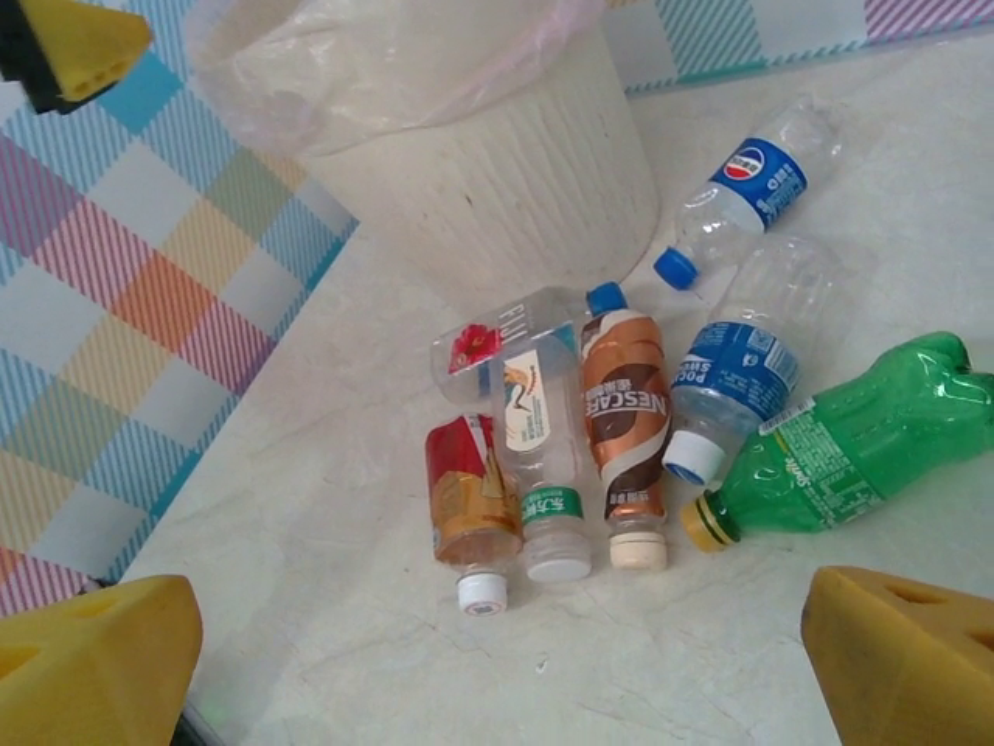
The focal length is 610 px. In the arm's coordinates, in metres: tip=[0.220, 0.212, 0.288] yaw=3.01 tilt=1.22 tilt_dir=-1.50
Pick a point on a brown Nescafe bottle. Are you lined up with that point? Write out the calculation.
Brown Nescafe bottle: pixel (622, 411)
Going straight down, the gripper lands: below the image
Gap right in the image ≈ -0.034 m
Gap up in the image ≈ 0.192 m
Image right, in the arm's axes = (cos(yaw), sin(yaw)) = (cos(3.01), sin(3.01)) = (-0.991, 0.131)
Image up, in the arm's axes = (-sin(yaw), cos(yaw)) = (-0.131, -0.991)
Move = gap right · image right + gap up · image up = -0.034 · (-0.991, 0.131) + 0.192 · (-0.131, -0.991) = (0.009, -0.195) m
Target = tip + move = (0.220, 0.212) + (0.009, -0.195) = (0.229, 0.017) m
Length of the move = √(0.009² + (-0.195)²) = 0.195 m
Lined up (within 0.02 m)? 0.195 ≥ 0.02, so no
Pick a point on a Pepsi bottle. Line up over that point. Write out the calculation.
Pepsi bottle: pixel (747, 185)
Going straight down, the gripper lands: below the image
Gap right in the image ≈ 0.083 m
Gap up in the image ≈ 0.341 m
Image right, in the arm's axes = (cos(yaw), sin(yaw)) = (cos(3.01), sin(3.01)) = (-0.991, 0.131)
Image up, in the arm's axes = (-sin(yaw), cos(yaw)) = (-0.131, -0.991)
Move = gap right · image right + gap up · image up = 0.083 · (-0.991, 0.131) + 0.341 · (-0.131, -0.991) = (-0.127, -0.327) m
Target = tip + move = (0.220, 0.212) + (-0.127, -0.327) = (0.093, -0.115) m
Length of the move = √((-0.127)² + (-0.327)²) = 0.351 m
Lined up already (within 0.02 m)? 0.351 ≥ 0.02, so no
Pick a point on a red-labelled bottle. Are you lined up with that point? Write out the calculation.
Red-labelled bottle: pixel (466, 507)
Going straight down, the gripper lands: below the image
Gap right in the image ≈ -0.146 m
Gap up in the image ≈ 0.159 m
Image right, in the arm's axes = (cos(yaw), sin(yaw)) = (cos(3.01), sin(3.01)) = (-0.991, 0.131)
Image up, in the arm's axes = (-sin(yaw), cos(yaw)) = (-0.131, -0.991)
Move = gap right · image right + gap up · image up = -0.146 · (-0.991, 0.131) + 0.159 · (-0.131, -0.991) = (0.124, -0.177) m
Target = tip + move = (0.220, 0.212) + (0.124, -0.177) = (0.344, 0.035) m
Length of the move = √(0.124² + (-0.177)²) = 0.216 m
Lined up (within 0.02 m)? 0.216 ≥ 0.02, so no
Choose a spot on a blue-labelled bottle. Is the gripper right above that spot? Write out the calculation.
Blue-labelled bottle: pixel (736, 373)
Going straight down, the gripper lands: below the image
Gap right in the image ≈ 0.036 m
Gap up in the image ≈ 0.187 m
Image right, in the arm's axes = (cos(yaw), sin(yaw)) = (cos(3.01), sin(3.01)) = (-0.991, 0.131)
Image up, in the arm's axes = (-sin(yaw), cos(yaw)) = (-0.131, -0.991)
Move = gap right · image right + gap up · image up = 0.036 · (-0.991, 0.131) + 0.187 · (-0.131, -0.991) = (-0.060, -0.181) m
Target = tip + move = (0.220, 0.212) + (-0.060, -0.181) = (0.160, 0.031) m
Length of the move = √((-0.060)² + (-0.181)²) = 0.191 m
Lined up (within 0.02 m)? 0.191 ≥ 0.02, so no
